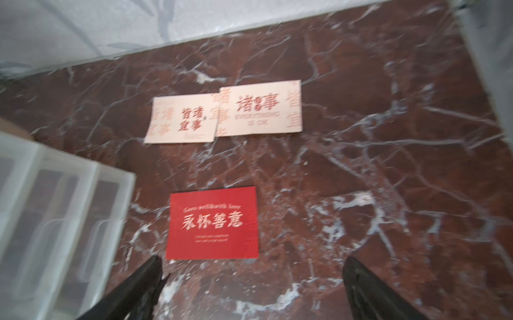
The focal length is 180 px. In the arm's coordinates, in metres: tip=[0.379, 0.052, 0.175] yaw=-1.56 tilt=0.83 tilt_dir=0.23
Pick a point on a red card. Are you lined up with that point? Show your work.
Red card: at (214, 223)
Going straight down, the gripper lands at: (279, 242)
Gap right in the image ≈ -0.098 m
Gap up in the image ≈ 0.023 m
Image right, in the arm's axes = (cos(yaw), sin(yaw)) = (cos(-1.56), sin(-1.56)) = (0.011, -1.000)
Image up, in the arm's axes = (-sin(yaw), cos(yaw)) = (1.000, 0.011)
Move = gap right × image right + gap up × image up = -0.098 × (0.011, -1.000) + 0.023 × (1.000, 0.011) = (0.022, 0.098) m
Goal = tip + move = (0.379, 0.052) + (0.022, 0.098) = (0.401, 0.150) m
Length of the move = √(0.022² + 0.098²) = 0.100 m
Lined up (within 0.02 m)? 0.100 ≥ 0.02, so no
